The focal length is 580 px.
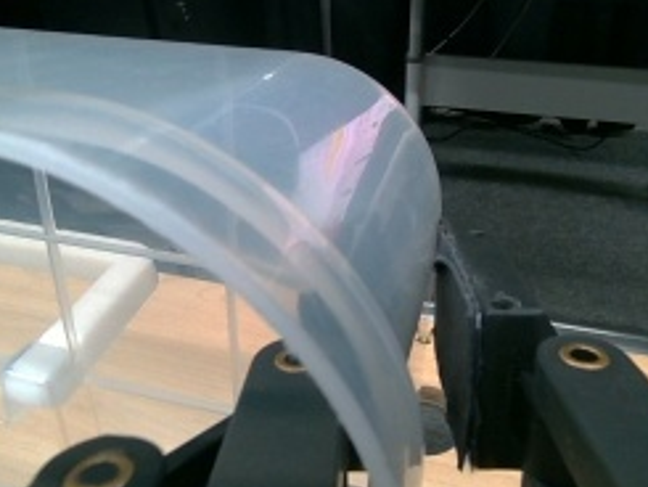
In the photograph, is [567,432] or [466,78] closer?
[567,432]

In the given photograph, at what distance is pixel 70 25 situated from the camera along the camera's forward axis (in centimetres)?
139.3

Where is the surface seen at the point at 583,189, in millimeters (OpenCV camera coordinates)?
(774, -162, 1661)

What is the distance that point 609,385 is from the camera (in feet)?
0.209

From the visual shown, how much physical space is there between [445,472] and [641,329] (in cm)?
112.6

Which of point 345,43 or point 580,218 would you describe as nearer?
point 580,218

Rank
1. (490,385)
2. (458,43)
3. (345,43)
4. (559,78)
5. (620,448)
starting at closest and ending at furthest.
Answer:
(620,448)
(490,385)
(559,78)
(458,43)
(345,43)

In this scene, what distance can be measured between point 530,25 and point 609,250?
0.723 metres

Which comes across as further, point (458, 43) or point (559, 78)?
point (458, 43)

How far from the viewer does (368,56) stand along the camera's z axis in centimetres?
195.5

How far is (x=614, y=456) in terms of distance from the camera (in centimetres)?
5.3

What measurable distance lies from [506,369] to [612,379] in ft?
0.048

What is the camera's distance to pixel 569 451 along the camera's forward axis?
60 mm

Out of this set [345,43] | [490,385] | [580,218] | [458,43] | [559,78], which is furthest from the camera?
[345,43]

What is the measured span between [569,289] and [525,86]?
55.3 centimetres

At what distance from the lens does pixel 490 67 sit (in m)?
1.493

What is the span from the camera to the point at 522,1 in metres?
1.634

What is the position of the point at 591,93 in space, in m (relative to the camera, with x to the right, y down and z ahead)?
(0.701, -0.392, 1.448)

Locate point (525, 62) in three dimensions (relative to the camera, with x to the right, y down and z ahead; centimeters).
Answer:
(53.1, -47.8, 146.7)

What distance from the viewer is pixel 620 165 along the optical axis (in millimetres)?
1743

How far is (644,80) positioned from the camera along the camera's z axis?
138.7 cm

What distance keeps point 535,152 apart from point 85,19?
1358 mm

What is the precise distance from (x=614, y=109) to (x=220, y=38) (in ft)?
3.713
